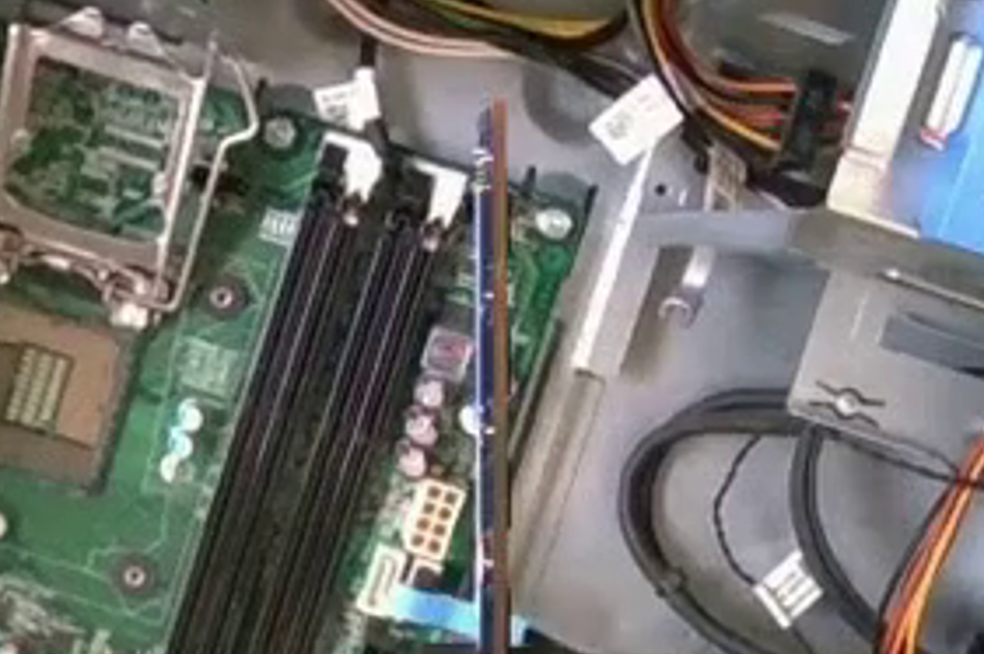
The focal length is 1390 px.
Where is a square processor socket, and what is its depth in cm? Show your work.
Pixel: (40, 379)
Opposite edges: (18, 467), (58, 314)
Apparent span = √((58 − 18)² + (467 − 314)²) = 158 px
Actual span ≈ 4.0 cm
Distance = focal length × actual span ÷ apparent span = 1390 × 4.0 ÷ 158 = 35.2 cm
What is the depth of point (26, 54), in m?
0.321
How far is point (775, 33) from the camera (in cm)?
29.9
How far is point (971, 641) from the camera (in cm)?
36.9
